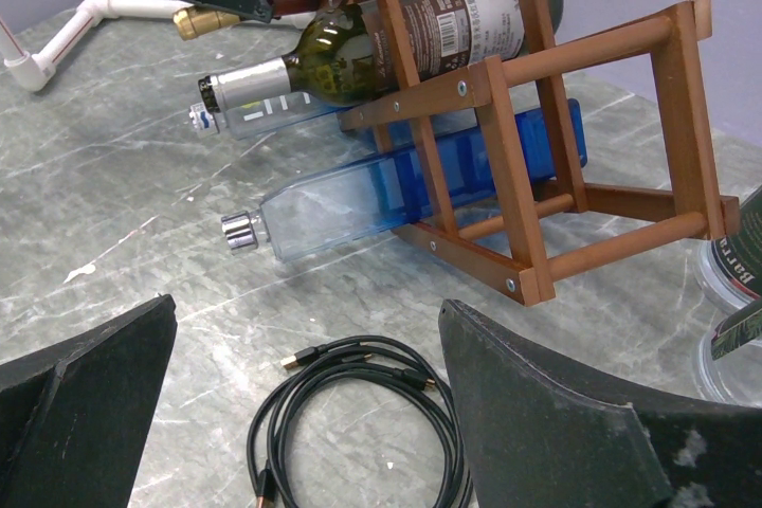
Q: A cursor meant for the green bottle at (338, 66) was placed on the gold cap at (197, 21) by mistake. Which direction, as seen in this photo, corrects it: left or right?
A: Right.
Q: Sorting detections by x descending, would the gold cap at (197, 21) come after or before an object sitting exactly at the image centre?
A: After.
